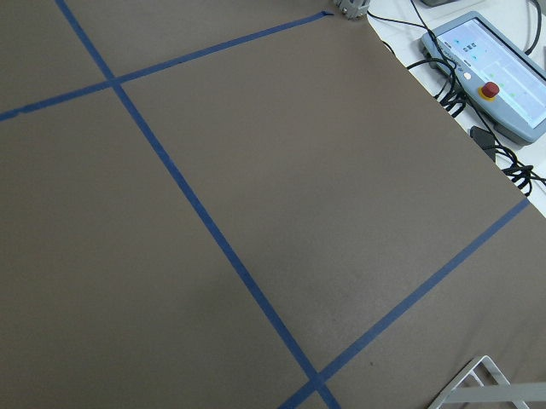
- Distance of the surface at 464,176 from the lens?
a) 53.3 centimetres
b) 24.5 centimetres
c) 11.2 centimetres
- a
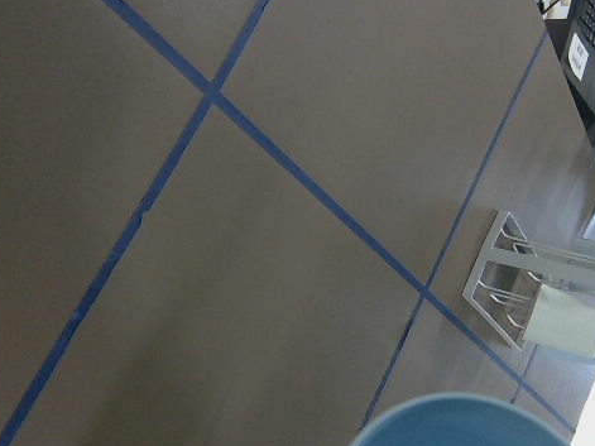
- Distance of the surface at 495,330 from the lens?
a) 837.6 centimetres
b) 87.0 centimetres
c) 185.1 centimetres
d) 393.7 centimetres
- b
